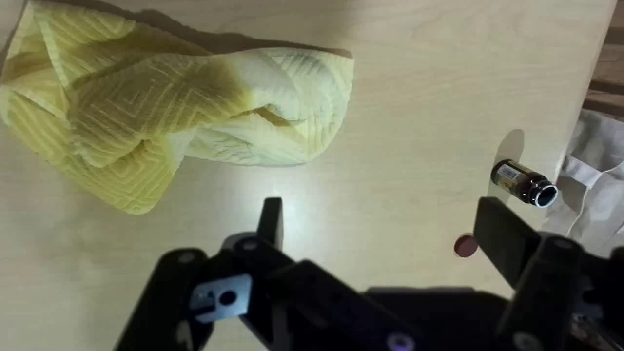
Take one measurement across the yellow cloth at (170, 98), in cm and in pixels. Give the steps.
Actual size ~ 20.7 cm
Edge pixels: (147, 212), (185, 25)
Apparent size = sqrt((185 - 147)**2 + (212 - 25)**2) = 191 px
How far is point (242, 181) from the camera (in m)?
0.47
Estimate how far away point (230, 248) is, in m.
0.11
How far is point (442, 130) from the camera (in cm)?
51.4
